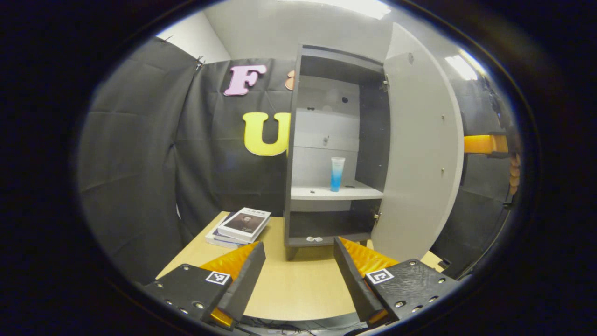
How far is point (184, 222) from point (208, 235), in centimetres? ~51.9 centimetres
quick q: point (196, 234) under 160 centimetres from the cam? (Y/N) Y
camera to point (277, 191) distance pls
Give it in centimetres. ~93.9 centimetres
